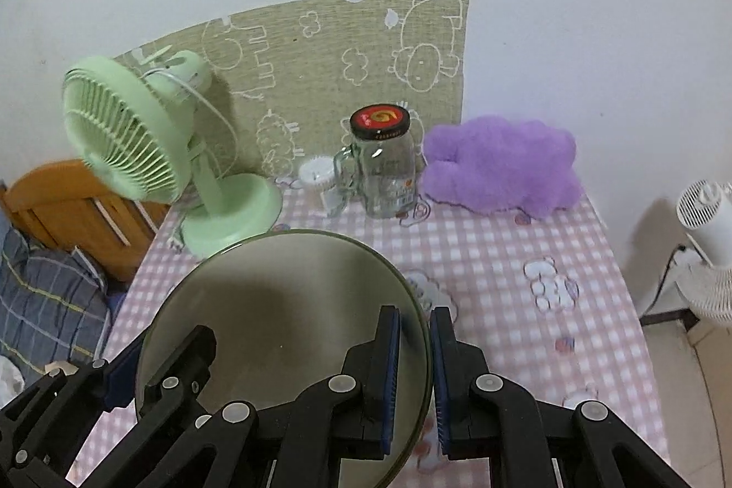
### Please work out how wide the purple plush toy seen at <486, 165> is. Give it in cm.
about 12.2 centimetres

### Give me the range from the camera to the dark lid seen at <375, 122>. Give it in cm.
about 37.5 centimetres

